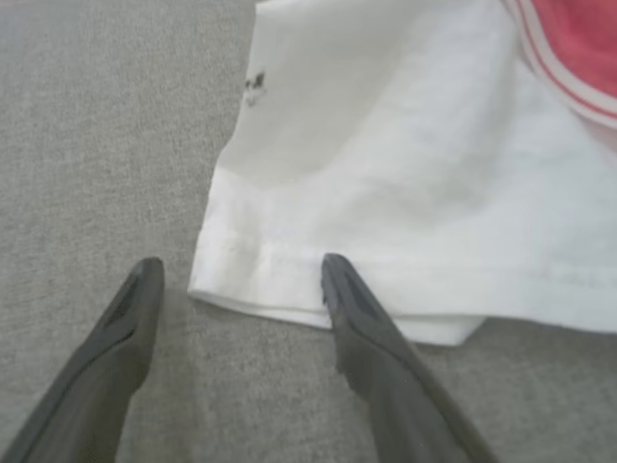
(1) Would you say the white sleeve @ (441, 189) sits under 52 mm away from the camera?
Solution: no
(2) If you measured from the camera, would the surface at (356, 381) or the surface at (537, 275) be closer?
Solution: The surface at (356, 381).
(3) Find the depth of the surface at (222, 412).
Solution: About 88 mm.
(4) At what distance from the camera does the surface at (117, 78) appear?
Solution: Roughly 151 mm from the viewpoint.
